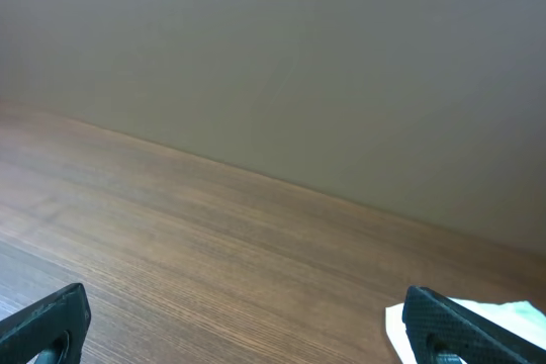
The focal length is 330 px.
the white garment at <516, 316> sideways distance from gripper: 0.307 m right
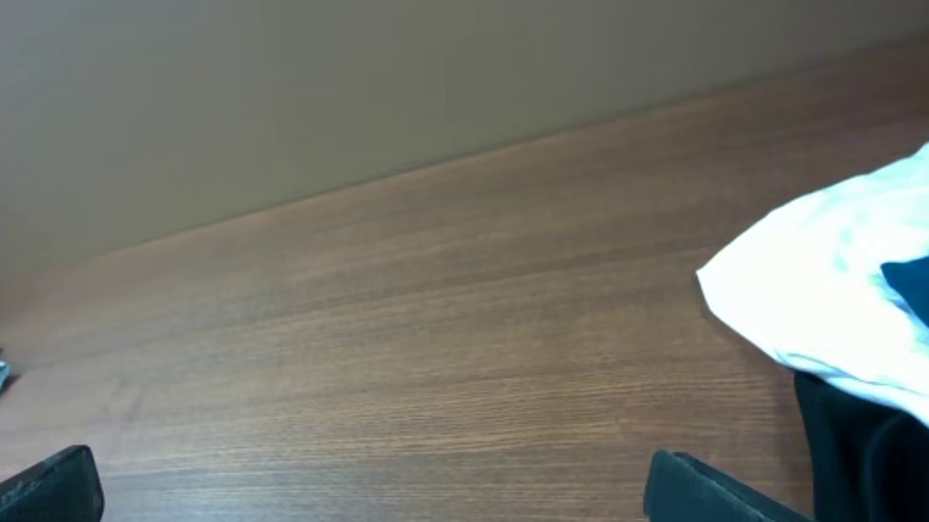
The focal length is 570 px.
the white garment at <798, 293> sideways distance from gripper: 0.215 m right
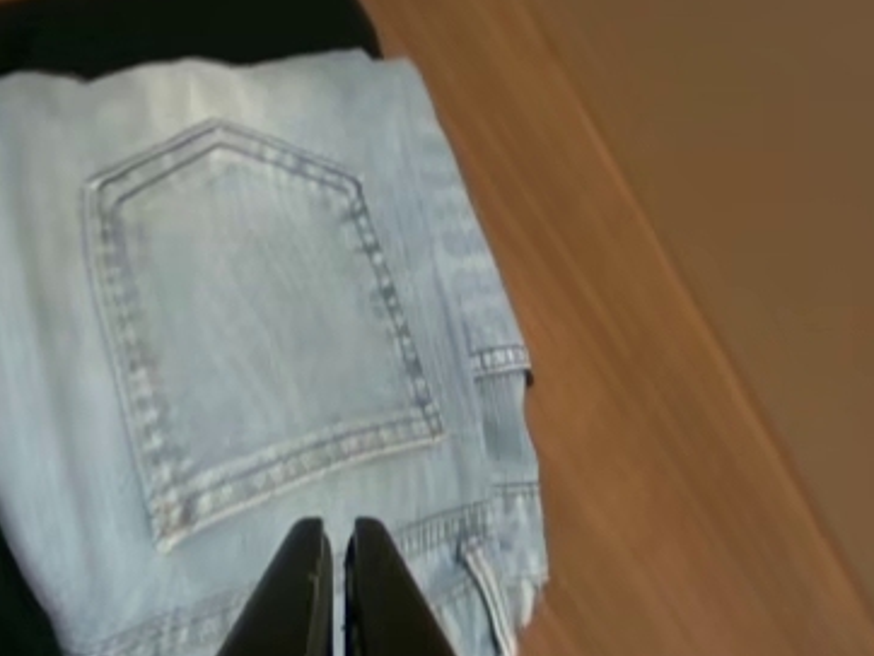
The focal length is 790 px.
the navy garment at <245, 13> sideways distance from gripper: 0.047 m left
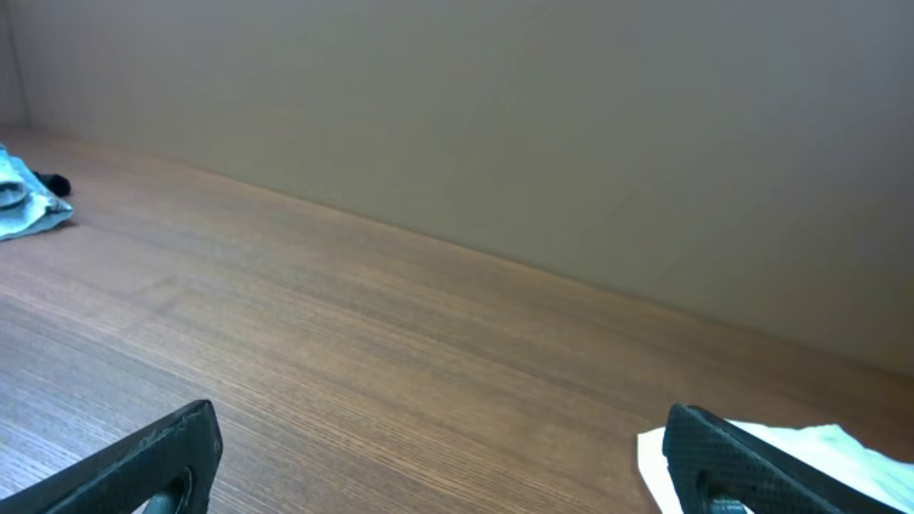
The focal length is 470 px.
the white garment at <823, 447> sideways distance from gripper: 0.307 m right
